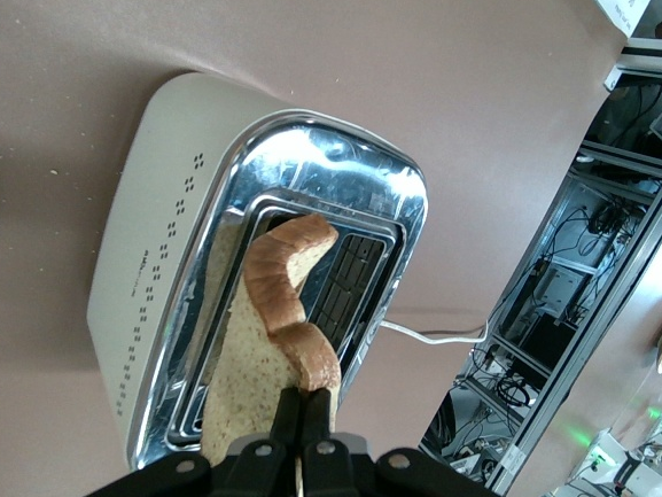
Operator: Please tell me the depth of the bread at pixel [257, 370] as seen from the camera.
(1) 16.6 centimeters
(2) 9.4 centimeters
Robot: 1
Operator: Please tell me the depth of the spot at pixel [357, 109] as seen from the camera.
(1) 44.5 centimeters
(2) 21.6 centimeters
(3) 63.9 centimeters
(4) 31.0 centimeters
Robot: 1
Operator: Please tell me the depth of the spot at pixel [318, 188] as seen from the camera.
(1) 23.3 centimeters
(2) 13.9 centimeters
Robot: 1
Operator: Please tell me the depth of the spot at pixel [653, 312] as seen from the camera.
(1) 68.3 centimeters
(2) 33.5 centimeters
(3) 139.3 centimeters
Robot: 3
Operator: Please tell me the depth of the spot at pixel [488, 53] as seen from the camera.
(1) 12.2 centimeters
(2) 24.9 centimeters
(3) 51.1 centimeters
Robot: 3
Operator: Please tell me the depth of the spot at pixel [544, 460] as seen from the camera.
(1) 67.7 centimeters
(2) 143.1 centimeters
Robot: 2
